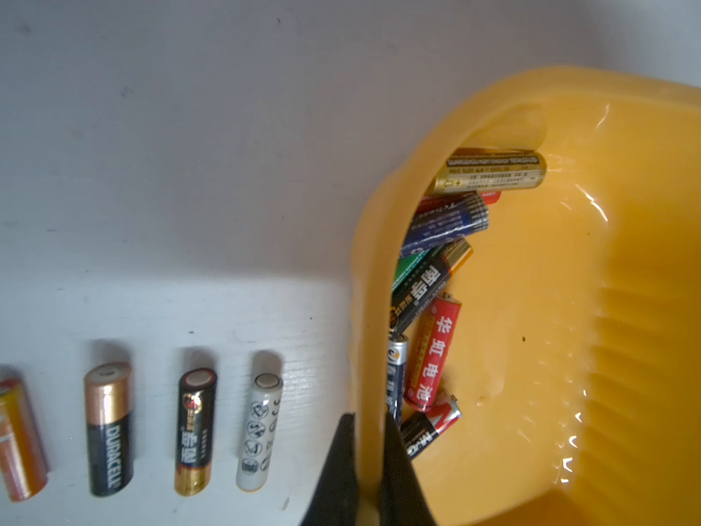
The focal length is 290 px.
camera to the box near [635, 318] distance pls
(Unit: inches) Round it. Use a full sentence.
Relative to the camera, the box near [635, 318] sits at a depth of 5 in.
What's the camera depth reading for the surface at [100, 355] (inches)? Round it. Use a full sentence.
Relative to the camera, the surface at [100, 355] sits at a depth of 5 in.
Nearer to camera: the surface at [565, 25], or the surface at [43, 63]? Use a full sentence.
Of the surface at [565, 25] and the surface at [43, 63], the one in front from the camera's view is the surface at [43, 63].
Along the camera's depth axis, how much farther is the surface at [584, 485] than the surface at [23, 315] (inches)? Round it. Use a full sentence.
The surface at [584, 485] sits deeper in the scene than the surface at [23, 315], by 2 in.
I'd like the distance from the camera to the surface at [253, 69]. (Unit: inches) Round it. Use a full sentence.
From where the picture was taken, the surface at [253, 69] is about 4 in away.
